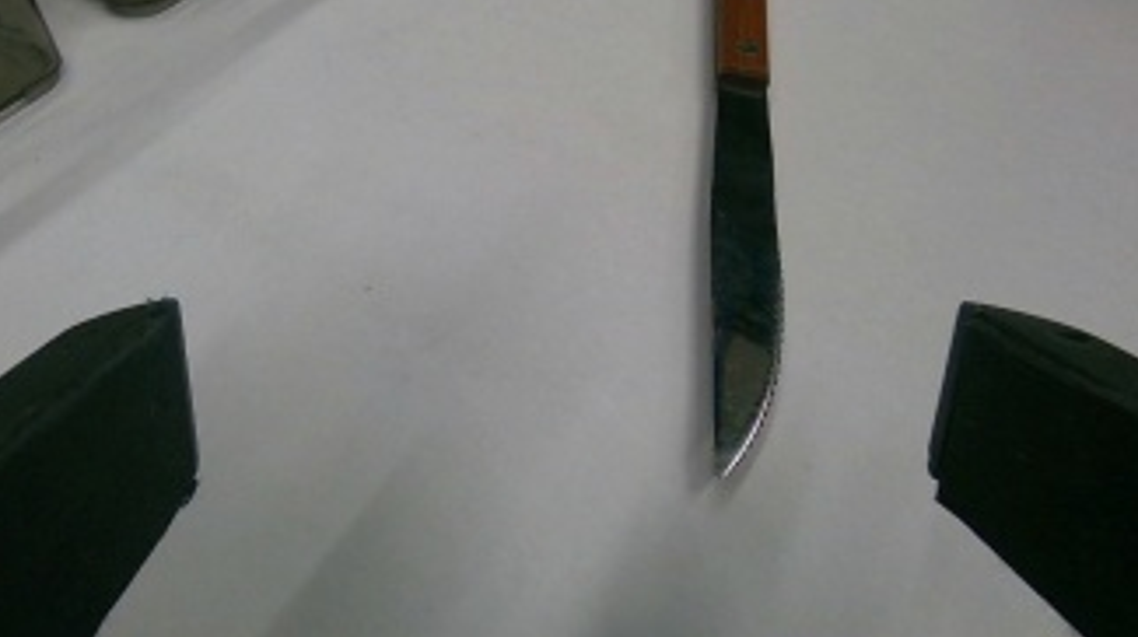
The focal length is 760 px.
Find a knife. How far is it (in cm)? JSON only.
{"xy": [744, 173], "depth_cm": 17.1}
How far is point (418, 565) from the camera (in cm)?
11.9
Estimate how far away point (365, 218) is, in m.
0.161
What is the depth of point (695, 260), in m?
0.161
